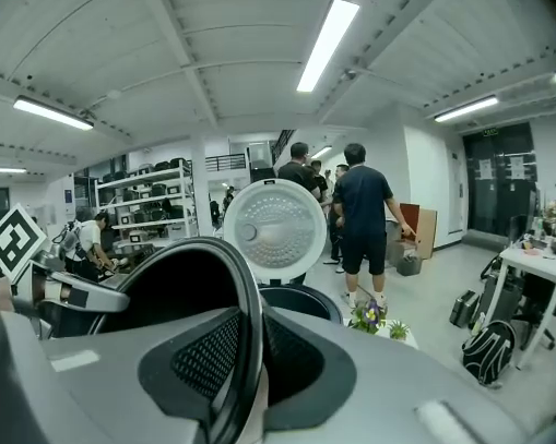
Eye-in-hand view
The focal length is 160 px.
In the real scene, the point at (300, 243) and the point at (249, 90) are separated by 2.66 meters, point to point.
In the real scene, the point at (178, 82) and the point at (118, 223) are separated by 2.81 meters, point to point.
In the real scene, the point at (103, 200) and the point at (271, 106) are separated by 3.76 meters, point to point.
Of the point at (300, 243) and the point at (178, 82), the one farther from the camera is the point at (178, 82).
